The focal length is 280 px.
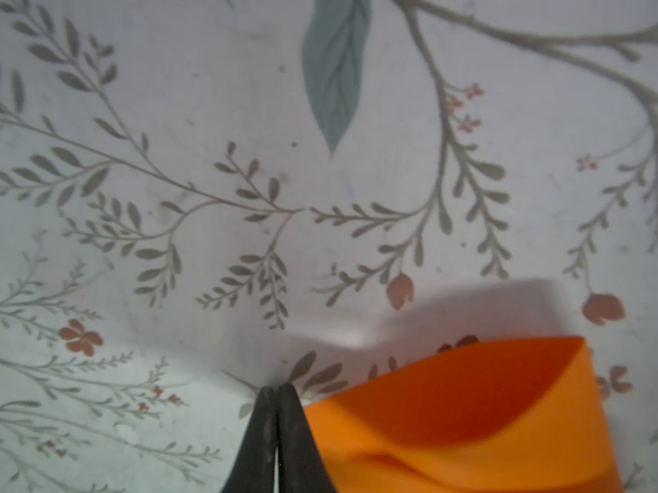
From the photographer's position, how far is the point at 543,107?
2.94 inches

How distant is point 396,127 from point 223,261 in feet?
0.19

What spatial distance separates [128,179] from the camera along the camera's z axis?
0.225ft

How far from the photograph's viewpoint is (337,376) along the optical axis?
0.312 ft

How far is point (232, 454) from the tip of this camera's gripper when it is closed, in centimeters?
3.4

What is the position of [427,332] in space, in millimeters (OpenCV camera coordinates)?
(29, 25, 92)

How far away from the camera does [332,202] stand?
77 millimetres

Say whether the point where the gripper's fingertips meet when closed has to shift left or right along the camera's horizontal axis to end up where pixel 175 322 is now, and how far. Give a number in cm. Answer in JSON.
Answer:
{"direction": "left", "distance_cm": 3.2}

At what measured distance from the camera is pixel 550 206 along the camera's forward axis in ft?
0.27

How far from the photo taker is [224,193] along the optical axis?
0.238 ft

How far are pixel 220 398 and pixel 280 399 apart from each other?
0.02 meters

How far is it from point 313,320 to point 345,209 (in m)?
0.03

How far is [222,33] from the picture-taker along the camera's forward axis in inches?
2.41

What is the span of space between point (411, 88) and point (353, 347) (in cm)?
7.0

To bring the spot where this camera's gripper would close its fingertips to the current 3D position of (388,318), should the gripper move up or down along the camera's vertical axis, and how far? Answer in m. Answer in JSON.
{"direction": "up", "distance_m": 0.030}

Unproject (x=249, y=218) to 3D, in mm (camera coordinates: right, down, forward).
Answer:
(-23, -7, 76)

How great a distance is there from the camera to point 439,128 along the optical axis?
0.07m

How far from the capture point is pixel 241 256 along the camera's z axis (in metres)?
0.08

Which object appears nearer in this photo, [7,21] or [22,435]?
[7,21]

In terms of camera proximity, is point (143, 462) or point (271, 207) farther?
point (143, 462)

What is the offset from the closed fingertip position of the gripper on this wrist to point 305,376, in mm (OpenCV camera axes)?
(9, -9, 2)

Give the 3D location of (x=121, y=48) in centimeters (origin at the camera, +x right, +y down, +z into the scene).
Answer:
(-5.1, -4.6, 5.9)

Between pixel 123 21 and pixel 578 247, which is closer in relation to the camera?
pixel 123 21

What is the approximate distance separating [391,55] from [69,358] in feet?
0.44

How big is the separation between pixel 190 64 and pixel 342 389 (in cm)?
10.2
